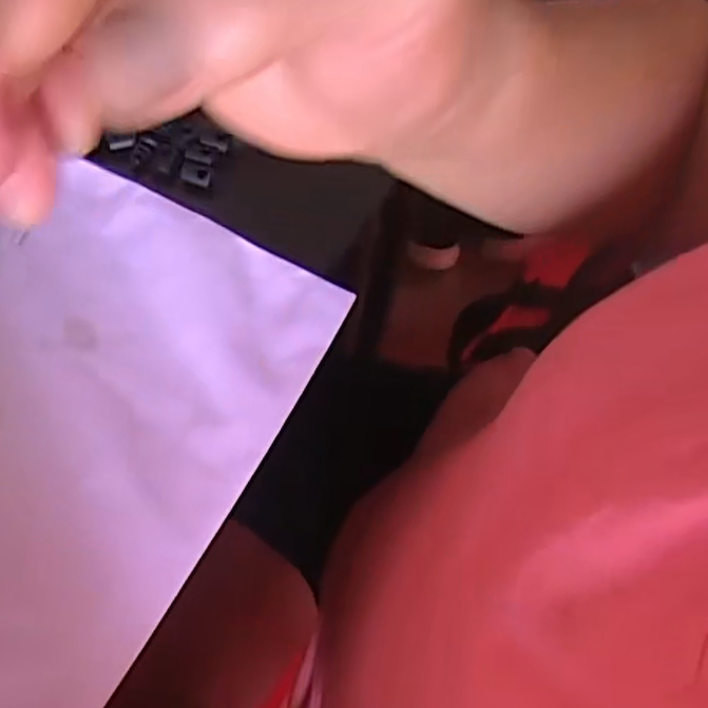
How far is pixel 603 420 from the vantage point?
24.3 cm

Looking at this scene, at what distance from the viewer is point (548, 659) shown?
0.206 metres

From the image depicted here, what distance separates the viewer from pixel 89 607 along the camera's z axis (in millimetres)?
270

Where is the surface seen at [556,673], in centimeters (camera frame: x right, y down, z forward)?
(5.2, 8.7, 20.2)

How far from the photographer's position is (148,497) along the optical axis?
29.2cm

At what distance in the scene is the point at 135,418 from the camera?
1.015ft

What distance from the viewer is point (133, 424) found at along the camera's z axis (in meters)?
0.308

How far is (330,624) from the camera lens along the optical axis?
0.431m

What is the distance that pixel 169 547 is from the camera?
0.927ft

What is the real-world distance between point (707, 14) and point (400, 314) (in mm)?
402

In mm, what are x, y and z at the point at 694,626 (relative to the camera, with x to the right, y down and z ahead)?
(81, 68, 189)

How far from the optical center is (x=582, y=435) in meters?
0.244

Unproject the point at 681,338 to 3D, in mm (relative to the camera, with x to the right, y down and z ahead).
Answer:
(94, -2, 238)
